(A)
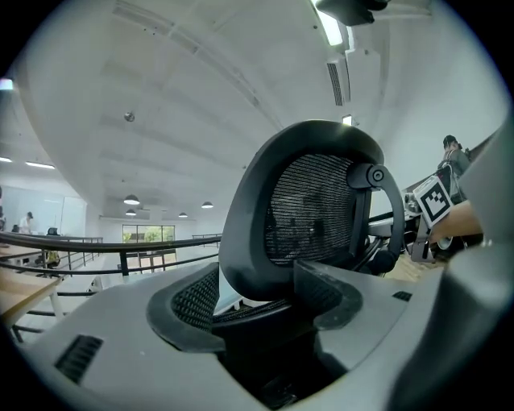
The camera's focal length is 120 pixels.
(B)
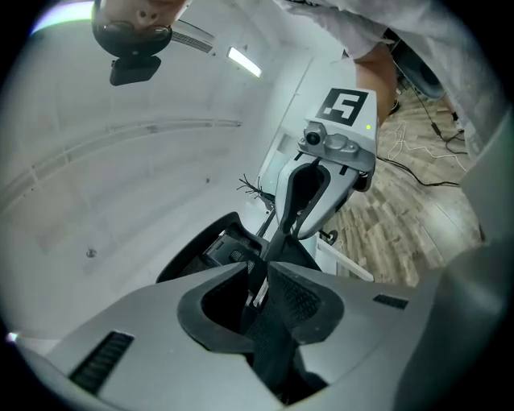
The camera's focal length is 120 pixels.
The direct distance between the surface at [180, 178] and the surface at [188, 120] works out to 1.87 meters.
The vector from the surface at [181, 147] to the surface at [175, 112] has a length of 1.06 meters.
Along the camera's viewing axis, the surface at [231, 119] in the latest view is 3.65 meters out.
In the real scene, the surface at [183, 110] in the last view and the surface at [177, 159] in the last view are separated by 1.38 meters, point to point.
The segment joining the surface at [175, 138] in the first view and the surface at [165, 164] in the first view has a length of 1.69 meters.
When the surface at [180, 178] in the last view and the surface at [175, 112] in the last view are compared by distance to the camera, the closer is the surface at [175, 112] in the last view.
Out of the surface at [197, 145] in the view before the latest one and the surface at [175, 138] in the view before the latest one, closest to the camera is the surface at [175, 138] in the view before the latest one.
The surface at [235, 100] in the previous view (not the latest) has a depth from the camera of 2.41 meters.
